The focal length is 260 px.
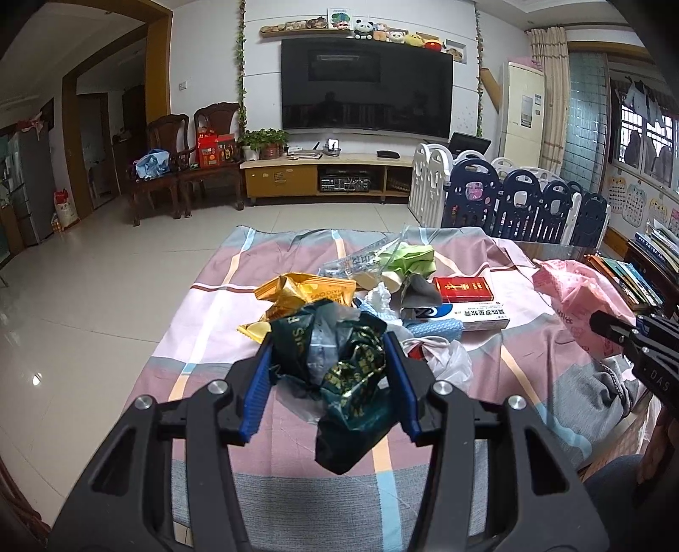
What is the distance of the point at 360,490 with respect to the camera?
0.160 meters

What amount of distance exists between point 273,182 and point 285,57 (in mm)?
1303

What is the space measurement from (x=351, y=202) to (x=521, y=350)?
2106 mm

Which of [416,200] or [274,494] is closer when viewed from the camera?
[274,494]

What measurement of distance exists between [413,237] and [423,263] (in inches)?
8.40

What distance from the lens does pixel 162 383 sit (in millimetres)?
236

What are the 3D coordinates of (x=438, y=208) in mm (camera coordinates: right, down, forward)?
(668, -395, 1471)

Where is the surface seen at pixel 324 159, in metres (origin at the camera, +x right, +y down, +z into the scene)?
(-0.043, -0.949, 2.049)

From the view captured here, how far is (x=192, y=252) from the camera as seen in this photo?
1607 millimetres

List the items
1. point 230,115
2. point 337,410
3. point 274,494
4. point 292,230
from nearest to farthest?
1. point 337,410
2. point 274,494
3. point 292,230
4. point 230,115

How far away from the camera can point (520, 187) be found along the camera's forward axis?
1.267 meters

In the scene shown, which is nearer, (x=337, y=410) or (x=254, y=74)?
(x=337, y=410)

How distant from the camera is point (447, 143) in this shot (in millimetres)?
2280

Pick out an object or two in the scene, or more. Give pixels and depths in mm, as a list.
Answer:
- red box (463,289): 354 mm
- checked cloth (212,297): 378 mm
- crumpled dark green wrapper (340,365): 102 mm
- white medicine box (475,316): 297 mm

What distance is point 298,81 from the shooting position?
1.972m

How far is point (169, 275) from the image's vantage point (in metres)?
1.382

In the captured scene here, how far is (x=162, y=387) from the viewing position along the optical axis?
0.231 metres

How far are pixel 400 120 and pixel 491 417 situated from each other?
2698 mm
